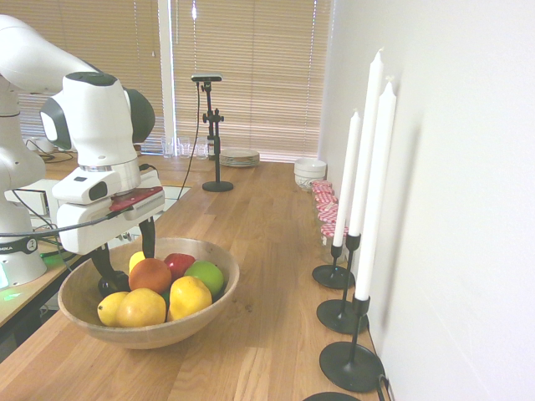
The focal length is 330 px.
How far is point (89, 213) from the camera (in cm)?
49.8
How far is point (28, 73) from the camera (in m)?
0.628
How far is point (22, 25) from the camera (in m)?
0.648
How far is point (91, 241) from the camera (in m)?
0.506
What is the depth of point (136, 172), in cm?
54.0
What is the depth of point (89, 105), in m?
0.465
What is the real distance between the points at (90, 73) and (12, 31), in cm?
30.6
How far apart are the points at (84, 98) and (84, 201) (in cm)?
14.7
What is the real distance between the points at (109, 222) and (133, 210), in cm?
5.2
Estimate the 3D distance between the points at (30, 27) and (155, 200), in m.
0.437
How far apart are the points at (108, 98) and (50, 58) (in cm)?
27.8
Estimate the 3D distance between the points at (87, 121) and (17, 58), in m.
0.296
